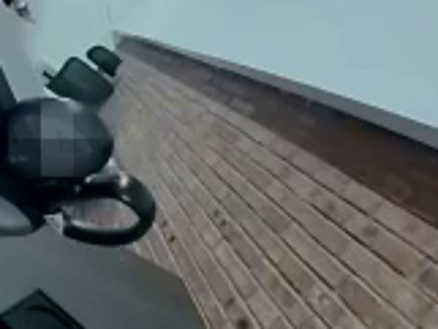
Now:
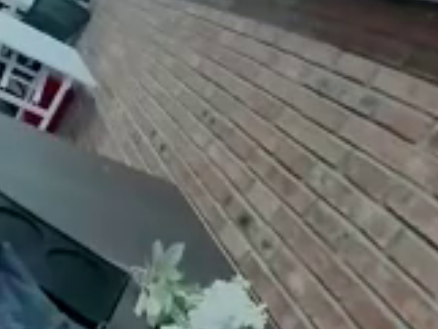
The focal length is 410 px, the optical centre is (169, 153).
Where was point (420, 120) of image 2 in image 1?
[413, 256]
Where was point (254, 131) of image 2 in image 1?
[261, 240]
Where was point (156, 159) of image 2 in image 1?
[165, 249]
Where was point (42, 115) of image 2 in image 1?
hidden
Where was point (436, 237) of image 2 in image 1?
out of view
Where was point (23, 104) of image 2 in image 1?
hidden
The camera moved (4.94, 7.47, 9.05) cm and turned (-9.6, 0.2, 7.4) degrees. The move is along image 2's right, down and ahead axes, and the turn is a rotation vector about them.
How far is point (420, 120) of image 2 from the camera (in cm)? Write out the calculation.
In image 1: (413, 256)
Lens distortion: too large to triangulate
Estimated depth ≈ 65.5 cm
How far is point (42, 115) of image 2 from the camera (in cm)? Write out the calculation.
In image 1: hidden, so can't triangulate
Estimated depth ≈ 192.2 cm
